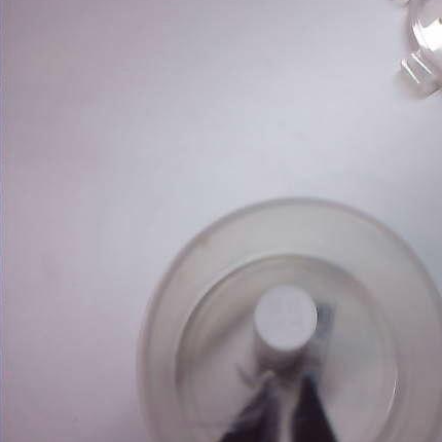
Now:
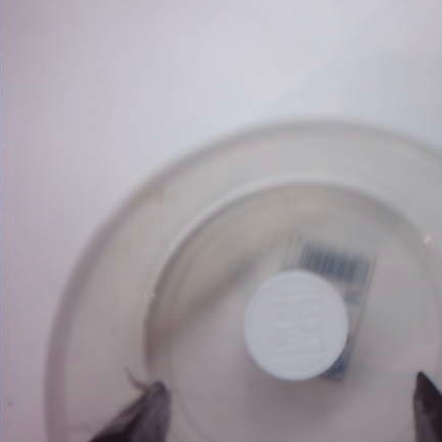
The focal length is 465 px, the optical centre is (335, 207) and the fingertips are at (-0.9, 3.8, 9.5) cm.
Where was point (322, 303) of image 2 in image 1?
[301, 304]
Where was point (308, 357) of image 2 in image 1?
[294, 335]
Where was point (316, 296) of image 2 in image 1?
[297, 300]
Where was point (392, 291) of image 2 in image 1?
[348, 329]
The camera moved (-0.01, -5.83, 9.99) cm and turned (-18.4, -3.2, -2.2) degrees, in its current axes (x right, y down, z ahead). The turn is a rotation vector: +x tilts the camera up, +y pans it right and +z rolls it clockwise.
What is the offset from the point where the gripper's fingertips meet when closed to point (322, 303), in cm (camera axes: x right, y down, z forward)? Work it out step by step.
In image 1: (301, 304)
Lens distortion: small
Without the rotation = (301, 304) rotated by (18.4, 3.2, 2.2) degrees = (327, 152)
Disparity in y = 152 - 303 = -151 px
Pixels from centre = 152 - 207 = -55 px
Depth = (focal length * move down - pixels from centre * move ahead) / disparity = (465 * (-5.83) - (-55) * 9.99) / (-151) = (-2710.95 - (-549.45)) / (-151) = -2161.5 / (-151) = 14.3 cm
Right of the camera = (x - centre x) * depth / focal length = (322 - 335) * 14.3 / 465 = -0.4 cm
Down from the camera = (y - centre y) * depth / focal length = (303 - 207) * 14.3 / 465 = 3.0 cm
Offset = (right, down, depth) - fingertips = (-0.4, 3.0, 14.3) - (-0.9, 3.8, 9.5) = (0.5, -0.8, 4.8) cm
Is that point where the fingertips would close? no
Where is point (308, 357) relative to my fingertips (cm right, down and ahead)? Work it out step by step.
In image 1: (294, 335)
Lens distortion: small
Without the rotation = (294, 335) rotated by (18.4, 3.2, 2.2) degrees = (319, 181)
Disparity in y = 181 - 357 = -176 px
Pixels from centre = 181 - 207 = -26 px
Depth = (focal length * move down - pixels from centre * move ahead) / disparity = (465 * (-5.83) - (-26) * 9.99) / (-176) = (-2710.95 - (-259.74)) / (-176) = -2451.21 / (-176) = 13.9 cm
Right of the camera = (x - centre x) * depth / focal length = (308 - 335) * 13.9 / 465 = -0.8 cm
Down from the camera = (y - centre y) * depth / focal length = (357 - 207) * 13.9 / 465 = 4.5 cm
Offset = (right, down, depth) - fingertips = (-0.8, 4.5, 13.9) - (-0.9, 3.8, 9.5) = (0.1, 0.7, 4.4) cm
Is that point where the fingertips would close? no
